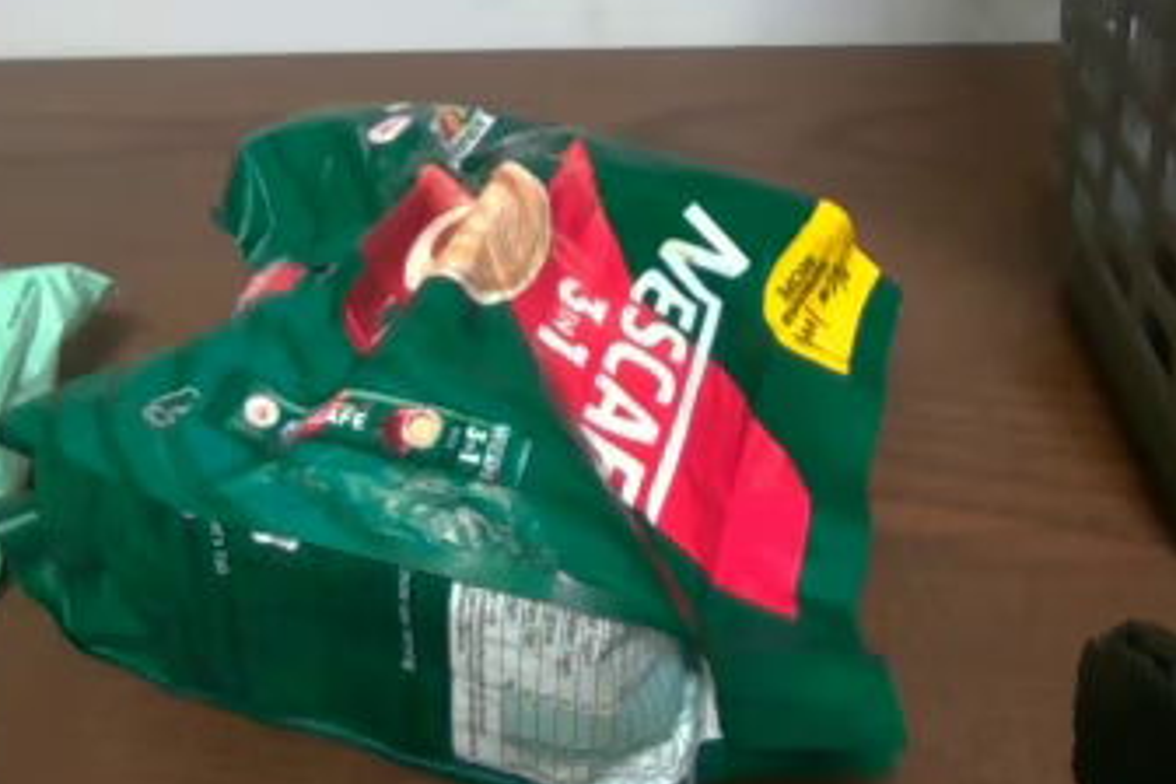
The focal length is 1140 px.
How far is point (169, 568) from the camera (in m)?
0.257
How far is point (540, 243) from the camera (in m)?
0.309
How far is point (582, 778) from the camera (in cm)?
24.8
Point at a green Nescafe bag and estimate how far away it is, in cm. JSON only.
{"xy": [453, 519], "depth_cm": 23.3}
